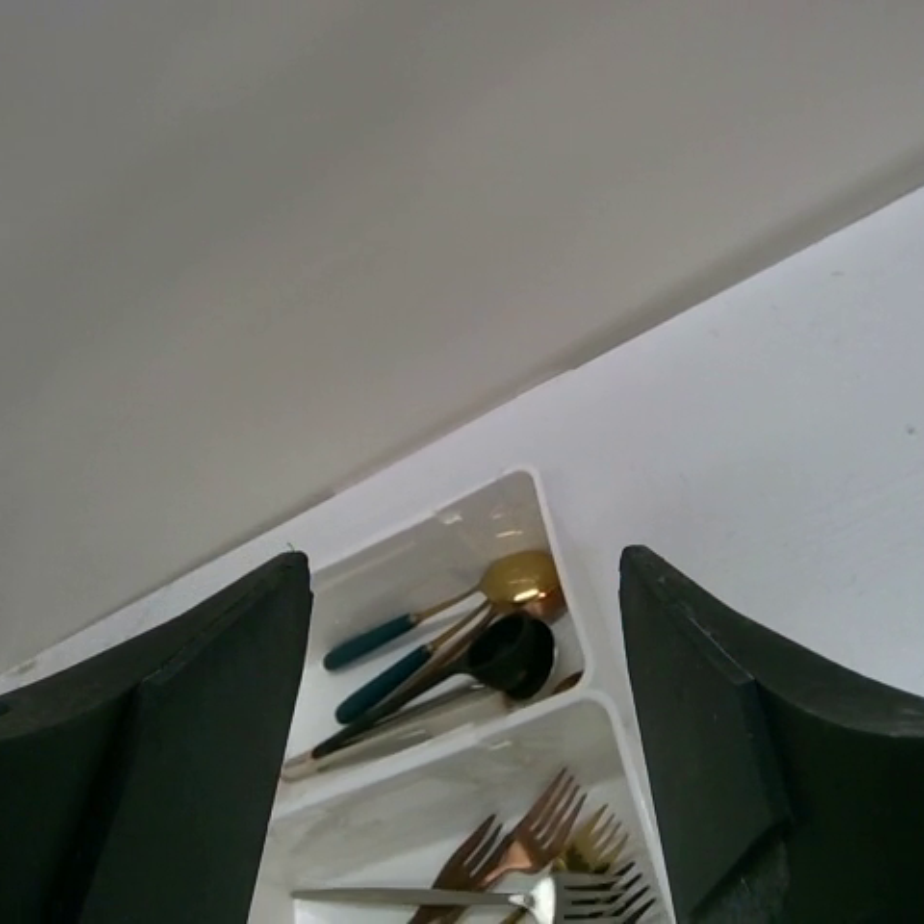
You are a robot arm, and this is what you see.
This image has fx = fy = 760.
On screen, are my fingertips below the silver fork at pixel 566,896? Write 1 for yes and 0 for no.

0

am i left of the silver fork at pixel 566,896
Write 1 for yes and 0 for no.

1

